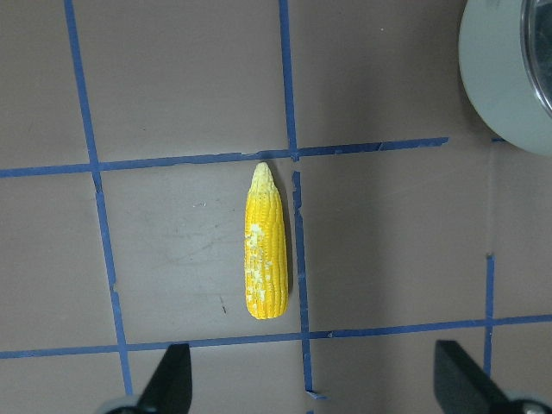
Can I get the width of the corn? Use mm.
48 millimetres

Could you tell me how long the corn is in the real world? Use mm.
186 millimetres

